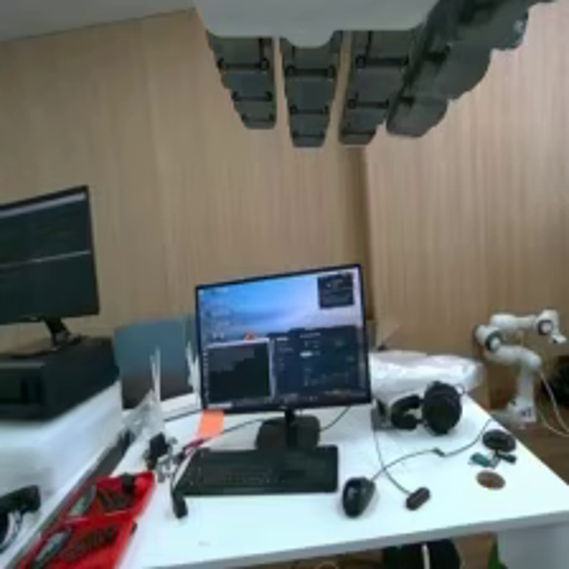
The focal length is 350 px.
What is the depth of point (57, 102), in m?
2.768
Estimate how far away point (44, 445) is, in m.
0.980
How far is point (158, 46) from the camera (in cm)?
275.0
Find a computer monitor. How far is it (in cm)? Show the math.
Location: (298, 341)
Edge pixels: (202, 361), (366, 350)
Size in the image = √((366 - 202)² + (361 - 350)²) = 164 px
Real size ≈ 52.6 cm
Distance = focal length × real size / size in the image = 350 × 52.6 / 164 = 112.3 cm
